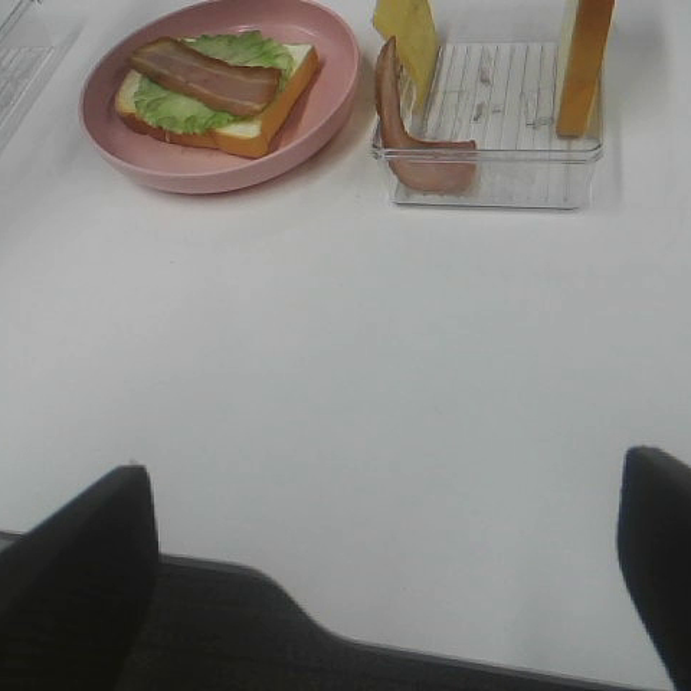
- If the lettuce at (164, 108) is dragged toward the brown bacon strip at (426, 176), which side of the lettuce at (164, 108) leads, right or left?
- Right
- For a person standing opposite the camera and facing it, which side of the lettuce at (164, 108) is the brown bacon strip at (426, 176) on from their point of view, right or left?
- Left
